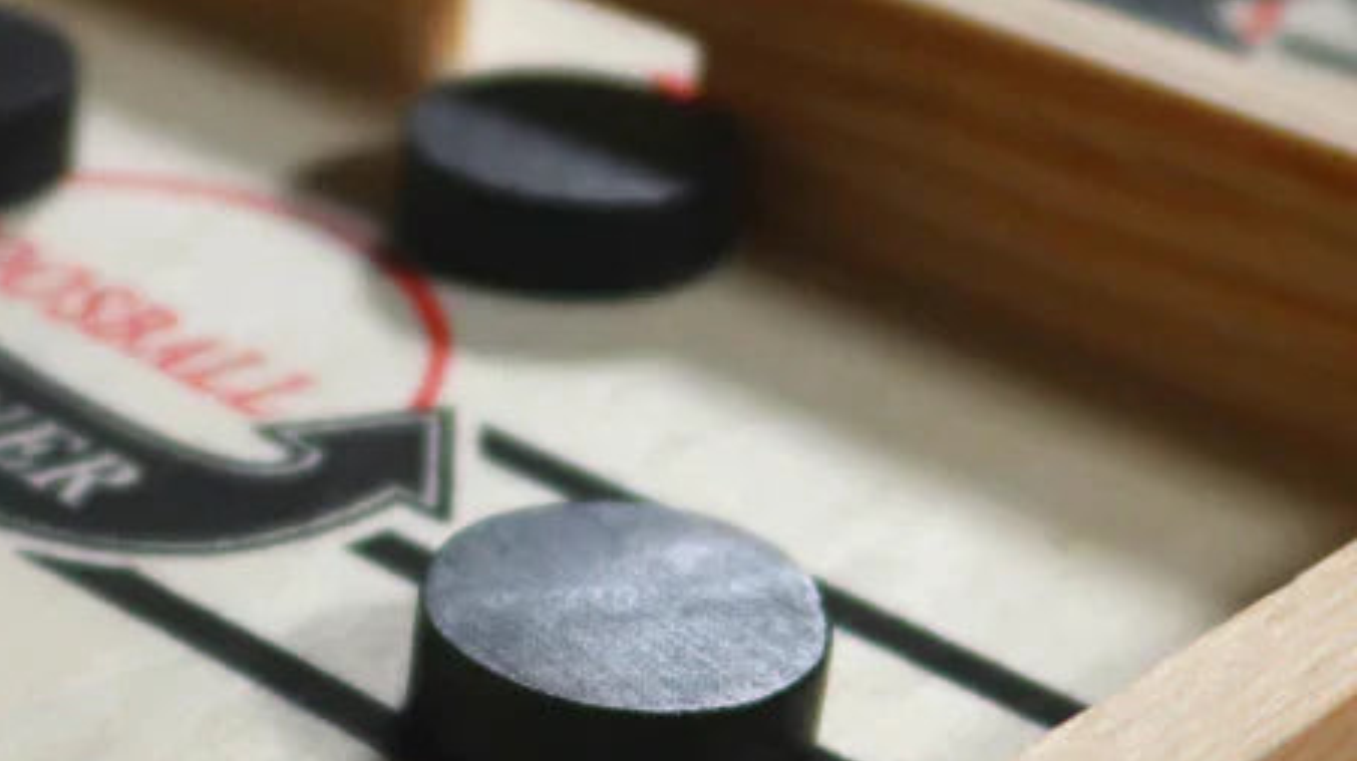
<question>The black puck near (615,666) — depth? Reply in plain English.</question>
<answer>The distance between the lens and the black puck near (615,666) is 0.352 metres.</answer>
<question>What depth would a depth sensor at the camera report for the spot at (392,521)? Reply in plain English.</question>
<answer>In camera coordinates, the spot at (392,521) has a depth of 0.389 metres.</answer>
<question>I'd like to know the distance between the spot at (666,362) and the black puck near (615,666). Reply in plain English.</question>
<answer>distance from the spot at (666,362) to the black puck near (615,666) is roughly 0.068 metres</answer>
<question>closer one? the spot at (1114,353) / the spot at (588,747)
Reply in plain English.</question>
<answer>In the depth comparison of the spot at (1114,353) and the spot at (588,747), the closer one is the spot at (588,747).</answer>
